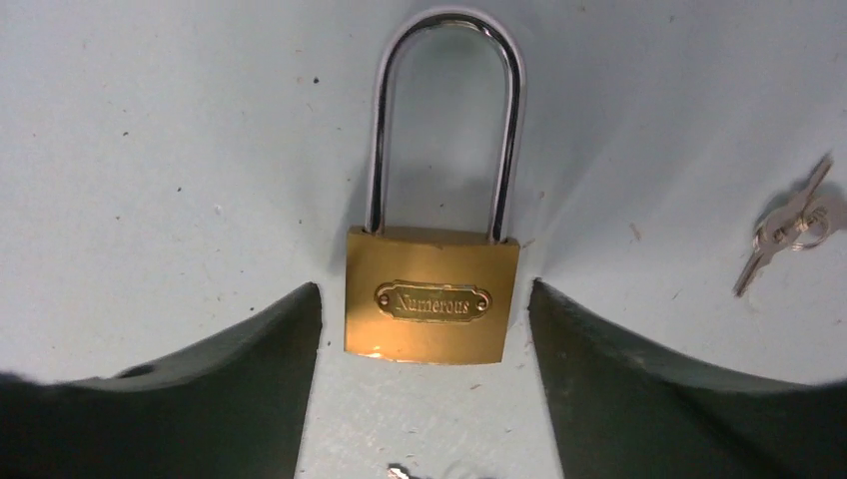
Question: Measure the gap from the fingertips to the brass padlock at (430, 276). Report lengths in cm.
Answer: approx. 1.1 cm

